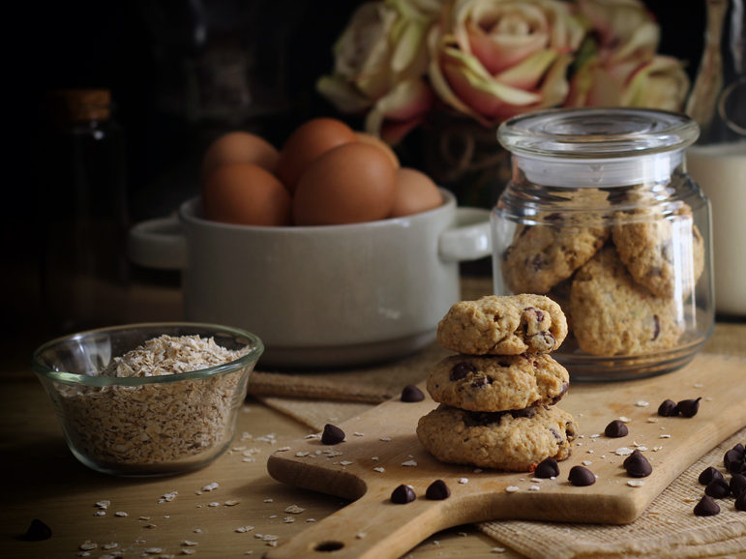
How far away does the white ceramic pot @ (320, 280) sit from the point where this was shot, in mm? 862 millimetres
closest to cam between the glass cookie jar @ (609, 236) and the blurred flower bouquet @ (499, 49)? the glass cookie jar
Tell me the distance from the camera to the glass jar lid @ (598, 144). I need it in mm. 808 millimetres
Determine whether the glass bowl of oat @ (147, 394) is positioned at a distance of less than 500 millimetres from the camera. no
Between the spot at (727, 343) and the spot at (177, 75), which is nearer the lens? the spot at (727, 343)
Please give distance of the glass cookie jar @ (609, 236) from the glass bowl of oat @ (147, 394). I need it in mm. 233 millimetres
